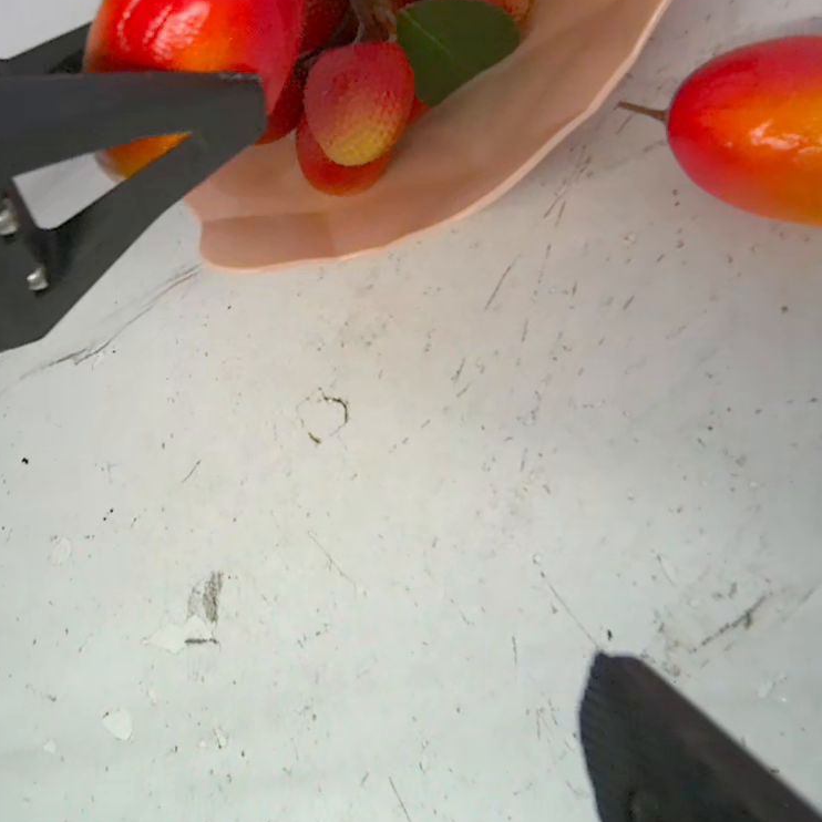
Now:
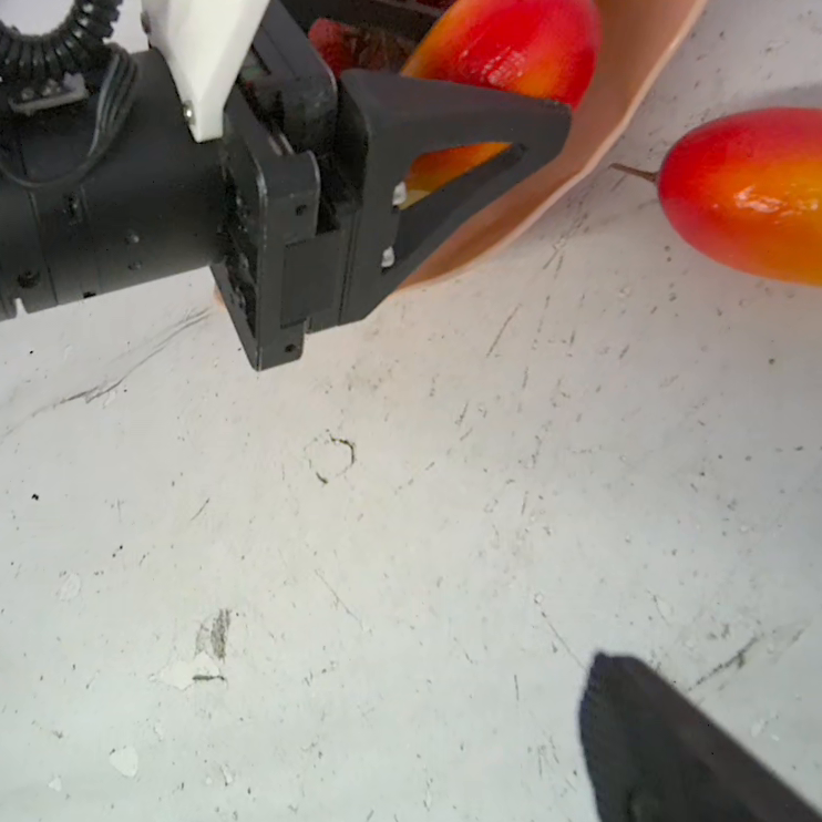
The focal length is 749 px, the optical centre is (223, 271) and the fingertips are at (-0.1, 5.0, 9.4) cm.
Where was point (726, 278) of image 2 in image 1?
[739, 222]
